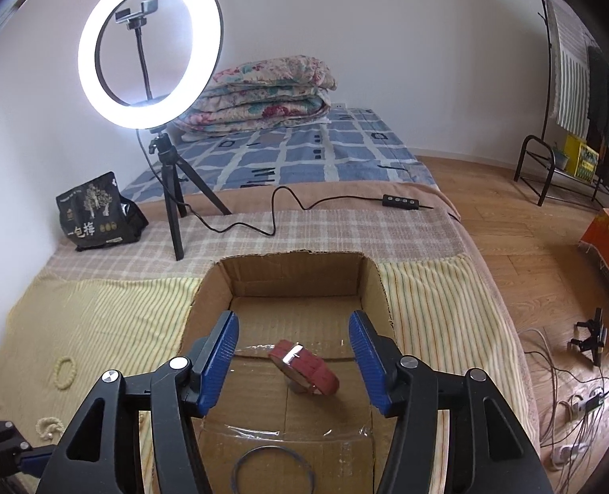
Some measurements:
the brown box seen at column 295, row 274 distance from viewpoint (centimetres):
26.1
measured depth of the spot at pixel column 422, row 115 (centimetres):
126.9
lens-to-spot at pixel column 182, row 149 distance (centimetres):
92.4
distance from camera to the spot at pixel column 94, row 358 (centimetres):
21.5
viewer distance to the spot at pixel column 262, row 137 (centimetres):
87.3
